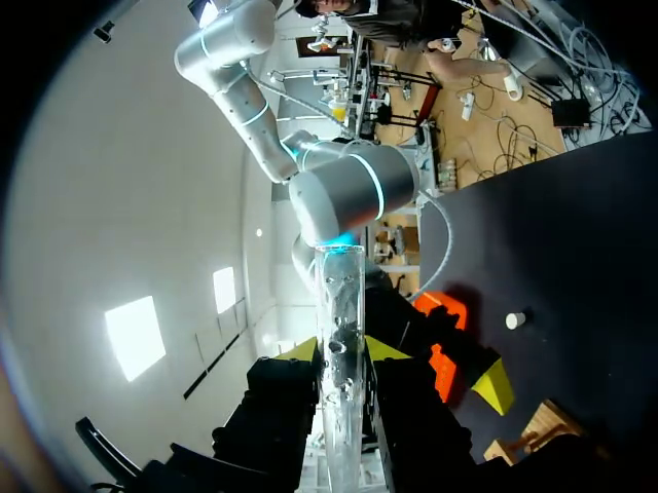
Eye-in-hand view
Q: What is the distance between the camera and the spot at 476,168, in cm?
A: 126.2 cm
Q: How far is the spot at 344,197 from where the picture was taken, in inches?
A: 9.6 in
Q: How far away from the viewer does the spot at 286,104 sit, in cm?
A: 491.5 cm
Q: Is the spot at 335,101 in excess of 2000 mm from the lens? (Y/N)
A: Y
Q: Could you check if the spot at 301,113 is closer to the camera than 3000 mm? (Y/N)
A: N
